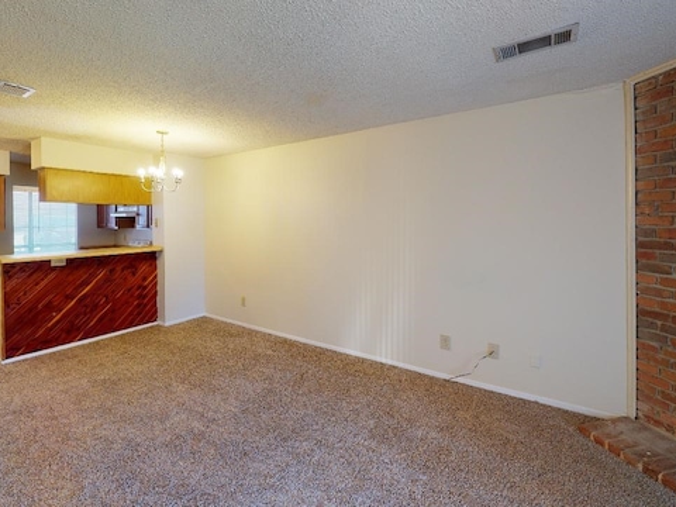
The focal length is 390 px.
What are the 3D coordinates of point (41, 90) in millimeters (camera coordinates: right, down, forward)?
(-2031, -1114, 2630)

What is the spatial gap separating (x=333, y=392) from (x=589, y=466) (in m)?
1.75

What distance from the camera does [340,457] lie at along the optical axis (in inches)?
89.7

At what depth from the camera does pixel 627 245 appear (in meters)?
2.57

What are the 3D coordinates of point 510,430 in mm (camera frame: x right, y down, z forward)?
(1137, 1166, 2548)

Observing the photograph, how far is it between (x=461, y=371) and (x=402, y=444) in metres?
1.13

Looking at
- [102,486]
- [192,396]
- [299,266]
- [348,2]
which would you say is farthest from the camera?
[299,266]

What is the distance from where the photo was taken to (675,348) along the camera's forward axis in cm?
233

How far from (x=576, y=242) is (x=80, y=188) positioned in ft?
16.5

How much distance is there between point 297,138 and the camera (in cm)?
415

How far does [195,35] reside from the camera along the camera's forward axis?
1896mm

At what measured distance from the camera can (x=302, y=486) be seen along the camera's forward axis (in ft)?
6.62

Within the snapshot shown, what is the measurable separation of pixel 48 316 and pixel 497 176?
4.66 meters

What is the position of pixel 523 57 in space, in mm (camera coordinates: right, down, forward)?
(1043, -1108, 2176)

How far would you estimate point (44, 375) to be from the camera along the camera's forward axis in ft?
11.3

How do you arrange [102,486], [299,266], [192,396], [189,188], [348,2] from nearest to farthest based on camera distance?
[348,2] → [102,486] → [192,396] → [299,266] → [189,188]

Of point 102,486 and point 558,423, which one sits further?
point 558,423

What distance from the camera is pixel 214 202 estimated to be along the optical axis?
17.4 ft

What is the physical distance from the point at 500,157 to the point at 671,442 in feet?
7.00

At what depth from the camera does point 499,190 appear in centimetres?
305

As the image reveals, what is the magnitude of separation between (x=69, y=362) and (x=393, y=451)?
3.29 metres

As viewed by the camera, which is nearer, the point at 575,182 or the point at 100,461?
the point at 100,461

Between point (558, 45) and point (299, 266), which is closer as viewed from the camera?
point (558, 45)
